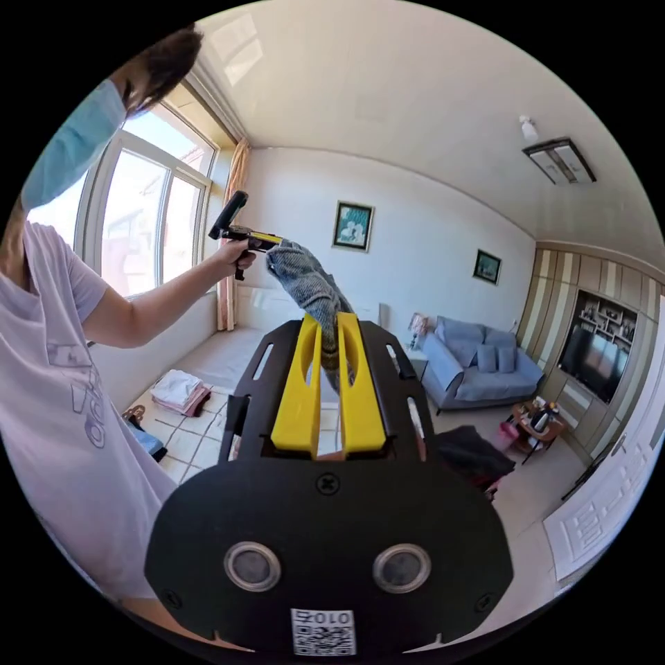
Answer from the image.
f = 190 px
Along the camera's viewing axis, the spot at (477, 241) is 2.21 meters out.
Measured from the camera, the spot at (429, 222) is 2.12 meters away.
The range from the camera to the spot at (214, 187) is 1.57 meters.
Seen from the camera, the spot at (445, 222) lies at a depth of 2.12 meters.
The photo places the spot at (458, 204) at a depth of 2.03 meters.
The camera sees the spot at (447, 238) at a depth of 2.20 meters.
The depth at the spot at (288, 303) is 2.34 meters.
